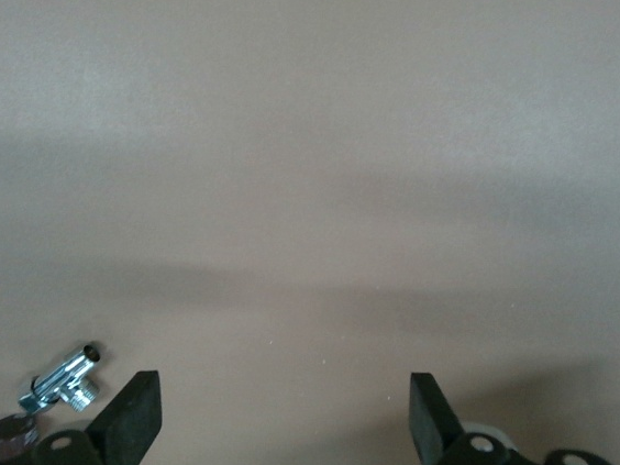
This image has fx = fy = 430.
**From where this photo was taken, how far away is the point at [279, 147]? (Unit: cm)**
Depth: 28.5 centimetres.

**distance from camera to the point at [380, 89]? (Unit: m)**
0.280 metres or so.

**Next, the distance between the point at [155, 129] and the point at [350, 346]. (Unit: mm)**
Best guess: 205 millimetres.

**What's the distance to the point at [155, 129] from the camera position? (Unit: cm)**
Maybe 28.1 centimetres.

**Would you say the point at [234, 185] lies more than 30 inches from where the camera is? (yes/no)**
No

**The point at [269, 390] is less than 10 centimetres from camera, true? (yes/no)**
No

